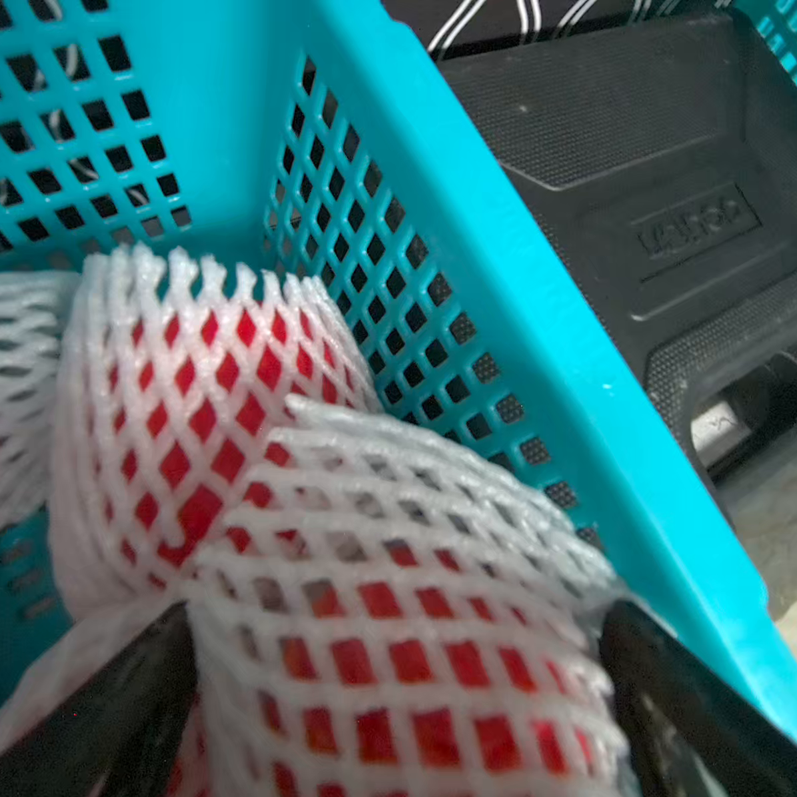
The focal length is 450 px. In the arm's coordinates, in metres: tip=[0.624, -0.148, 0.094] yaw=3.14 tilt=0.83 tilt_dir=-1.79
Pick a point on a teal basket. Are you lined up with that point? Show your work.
Teal basket: pixel (260, 131)
Going straight down, the gripper lands at: (398, 623)
Offset right in the picture ≈ -0.046 m
Offset up in the picture ≈ 0.141 m
Picture right, in the arm's axes = (cos(yaw), sin(yaw)) = (cos(3.14), sin(3.14)) = (-1.000, 0.002)
Picture up, in the arm's axes = (-sin(yaw), cos(yaw)) = (-0.002, -1.000)
Move = offset right × picture right + offset up × picture up = -0.046 × (-1.000, 0.002) + 0.141 × (-0.002, -1.000) = (0.046, -0.141) m
Target = tip + move = (0.624, -0.148) + (0.046, -0.141) = (0.670, -0.289) m
Distance to move = √(0.046² + (-0.141)²) = 0.148 m
Lined up (within 0.02 m)? 0.148 ≥ 0.02, so no
